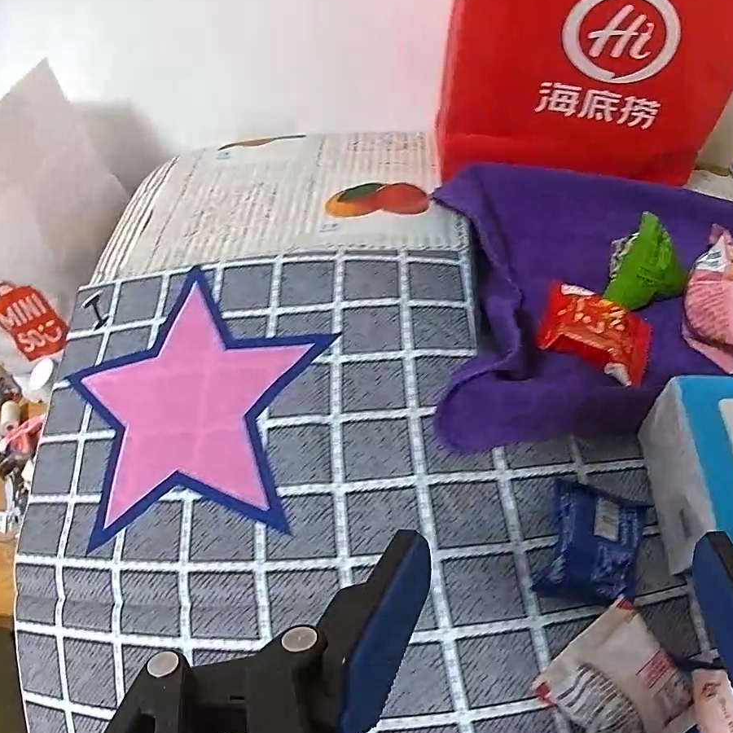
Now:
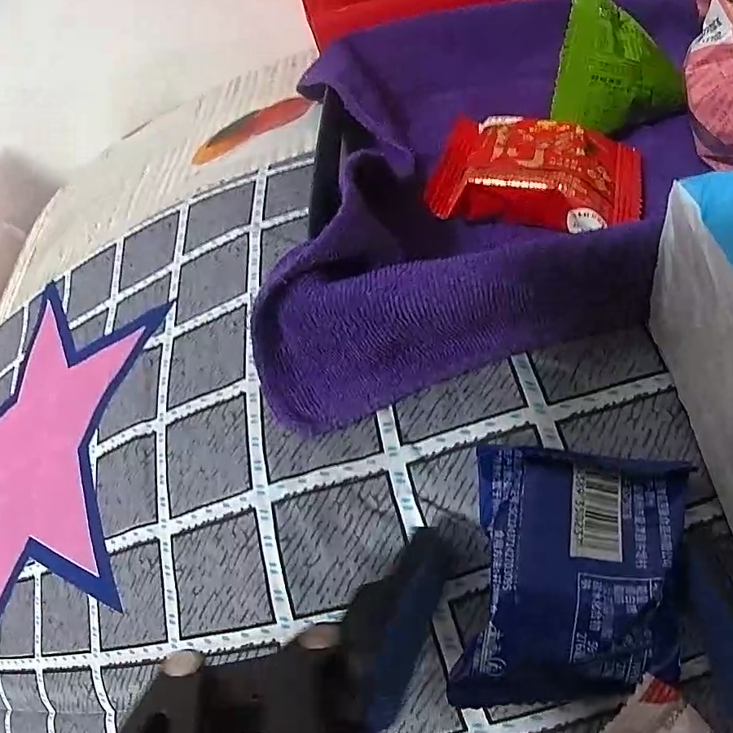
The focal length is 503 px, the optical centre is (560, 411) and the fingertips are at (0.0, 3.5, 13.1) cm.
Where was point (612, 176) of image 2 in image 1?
[634, 343]
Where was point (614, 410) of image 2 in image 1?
[615, 473]
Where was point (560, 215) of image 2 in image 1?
[604, 362]
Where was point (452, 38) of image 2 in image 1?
[545, 194]
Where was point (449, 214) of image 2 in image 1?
[546, 347]
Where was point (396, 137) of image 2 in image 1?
[510, 274]
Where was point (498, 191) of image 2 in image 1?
[576, 342]
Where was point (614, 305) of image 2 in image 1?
[625, 423]
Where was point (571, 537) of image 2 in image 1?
[595, 526]
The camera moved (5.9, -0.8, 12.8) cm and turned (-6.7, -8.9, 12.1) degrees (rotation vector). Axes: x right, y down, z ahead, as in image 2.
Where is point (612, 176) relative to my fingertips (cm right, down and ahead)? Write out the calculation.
In image 1: (634, 343)
Lens distortion: noticeable, but triangulation still works here
With the camera's turn undone = (634, 343) rotated by (6.7, 8.9, -12.1) degrees = (695, 255)
Parallax in x = 695 − 612 = 83 px
Pixels from centre = 695 − 560 = 135 px
Depth = (focal length × move right − pixels from centre × move ahead) ÷ parallax = (503 × 5.9 − 135 × 12.8) ÷ 83 = (2967.7 − 1728) ÷ 83 = 1239.7 ÷ 83 = 14.9 cm
Right of the camera ≈ 1.7 cm
Down from the camera ≈ -7.6 cm
From the fingertips = (right, down, depth) − fingertips = (1.7, -7.6, 14.9) − (0.0, 3.5, 13.1) = (1.7, -11.1, 1.8) cm
Is that point where the fingertips would close? no
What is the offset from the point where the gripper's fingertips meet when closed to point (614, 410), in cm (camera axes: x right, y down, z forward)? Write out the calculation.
In image 1: (615, 473)
Lens distortion: small
With the camera's turn undone = (615, 473) rotated by (6.7, 8.9, -12.1) degrees = (701, 394)
Parallax in x = 701 − 614 = 87 px
Pixels from centre = 701 − 560 = 141 px
Depth = (focal length × move right − pixels from centre × move ahead) ÷ parallax = (503 × 5.9 − 141 × 12.8) ÷ 87 = (2967.7 − 1804.8) ÷ 87 = 1162.9 ÷ 87 = 13.4 cm
Right of the camera = (x − centre x) × depth ÷ focal length = (614 − 560) × 13.4 ÷ 503 = 1.4 cm
Down from the camera = (y − centre y) × depth ÷ focal length = (410 − 411) × 13.4 ÷ 503 = 0.0 cm
From the fingertips = (right, down, depth) − fingertips = (1.4, 0.0, 13.4) − (0.0, 3.5, 13.1) = (1.4, -3.5, 0.3) cm
Is that point where the fingertips would close? no
